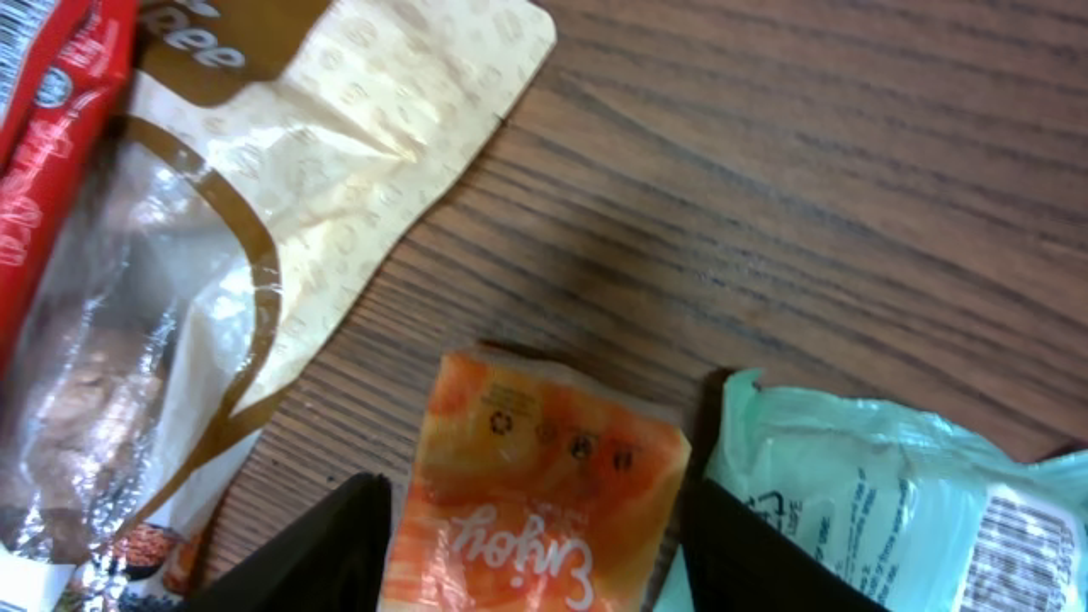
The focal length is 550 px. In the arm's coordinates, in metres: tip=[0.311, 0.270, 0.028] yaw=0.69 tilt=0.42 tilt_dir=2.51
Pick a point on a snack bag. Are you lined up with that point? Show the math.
Snack bag: pixel (549, 470)
Where the gripper would land: (544, 482)
Gap right in the picture ≈ 0.001 m
Gap up in the picture ≈ 0.002 m
Picture right, in the arm's axes = (cos(yaw), sin(yaw)) = (cos(0.69), sin(0.69)) = (0.771, 0.637)
Picture up, in the arm's axes = (-sin(yaw), cos(yaw)) = (-0.637, 0.771)
Move = gap right × picture right + gap up × picture up = 0.001 × (0.771, 0.637) + 0.002 × (-0.637, 0.771) = (-0.001, 0.002) m
New position = tip + move = (0.311, 0.270) + (-0.001, 0.002) = (0.310, 0.272) m
Length of the move = √((-0.001)² + 0.002²) = 0.002 m
Lined up (within 0.02 m)? 0.002 < 0.02, so yes
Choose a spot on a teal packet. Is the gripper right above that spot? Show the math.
Teal packet: pixel (946, 526)
Where the gripper would land: (544, 482)
Gap right in the picture ≈ 0.075 m
Gap up in the picture ≈ -0.007 m
Picture right, in the arm's axes = (cos(yaw), sin(yaw)) = (cos(0.69), sin(0.69)) = (0.771, 0.637)
Picture up, in the arm's axes = (-sin(yaw), cos(yaw)) = (-0.637, 0.771)
Move = gap right × picture right + gap up × picture up = 0.075 × (0.771, 0.637) + (-0.007) × (-0.637, 0.771) = (0.062, 0.042) m
New position = tip + move = (0.311, 0.270) + (0.062, 0.042) = (0.373, 0.312) m
Length of the move = √(0.062² + 0.042²) = 0.075 m
Lined up (within 0.02 m)? 0.075 ≥ 0.02, so no
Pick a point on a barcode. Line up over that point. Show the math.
Barcode: pixel (1025, 555)
Where the gripper would land: (544, 482)
Gap right in the picture ≈ 0.088 m
Gap up in the picture ≈ -0.011 m
Picture right, in the arm's axes = (cos(yaw), sin(yaw)) = (cos(0.69), sin(0.69)) = (0.771, 0.637)
Picture up, in the arm's axes = (-sin(yaw), cos(yaw)) = (-0.637, 0.771)
Move = gap right × picture right + gap up × picture up = 0.088 × (0.771, 0.637) + (-0.011) × (-0.637, 0.771) = (0.075, 0.048) m
New position = tip + move = (0.311, 0.270) + (0.075, 0.048) = (0.386, 0.318) m
Length of the move = √(0.075² + 0.048²) = 0.089 m
Lined up before the move (within 0.02 m)? 0.089 ≥ 0.02, so no
